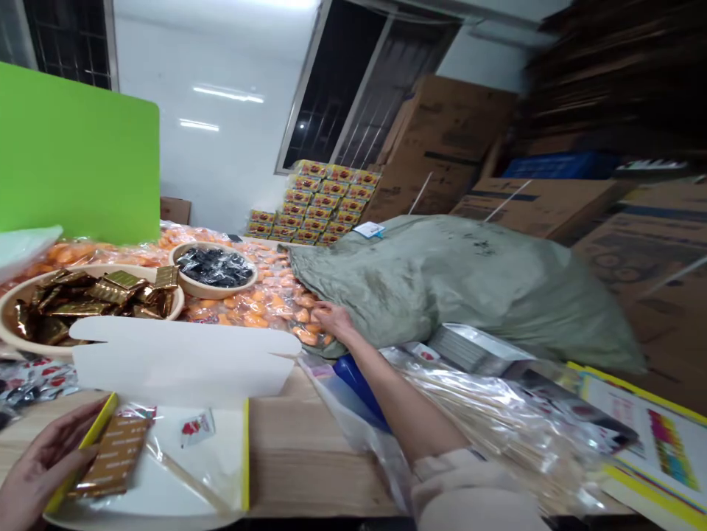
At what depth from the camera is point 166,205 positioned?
1.54 metres

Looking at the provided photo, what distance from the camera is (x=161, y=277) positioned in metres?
0.39

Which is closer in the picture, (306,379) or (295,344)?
(295,344)

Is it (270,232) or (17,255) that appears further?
(270,232)

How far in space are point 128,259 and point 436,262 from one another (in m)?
0.80

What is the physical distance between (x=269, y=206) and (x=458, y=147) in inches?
58.94

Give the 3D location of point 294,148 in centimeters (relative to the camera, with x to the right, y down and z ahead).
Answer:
(-51.4, -141.5, 207.7)

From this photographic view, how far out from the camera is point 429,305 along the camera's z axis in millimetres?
646

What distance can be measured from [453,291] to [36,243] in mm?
969

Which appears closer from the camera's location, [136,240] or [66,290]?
[66,290]

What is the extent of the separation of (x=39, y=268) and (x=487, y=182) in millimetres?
2712

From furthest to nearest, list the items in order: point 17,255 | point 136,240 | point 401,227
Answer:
1. point 401,227
2. point 136,240
3. point 17,255

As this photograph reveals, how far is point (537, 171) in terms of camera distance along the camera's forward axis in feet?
7.69

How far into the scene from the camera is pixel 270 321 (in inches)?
21.55

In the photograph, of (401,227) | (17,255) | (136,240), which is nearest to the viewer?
(17,255)

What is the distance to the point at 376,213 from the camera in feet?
7.18

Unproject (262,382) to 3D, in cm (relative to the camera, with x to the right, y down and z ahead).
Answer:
(-12.3, 22.4, 31.0)

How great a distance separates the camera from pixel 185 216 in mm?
1643

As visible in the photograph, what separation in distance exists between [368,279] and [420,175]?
173.6cm

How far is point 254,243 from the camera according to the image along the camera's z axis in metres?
1.06

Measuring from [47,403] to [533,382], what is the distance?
3.053 ft

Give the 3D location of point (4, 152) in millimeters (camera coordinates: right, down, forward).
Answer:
(-1034, -481, 348)

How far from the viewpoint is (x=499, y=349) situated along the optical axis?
2.131 feet
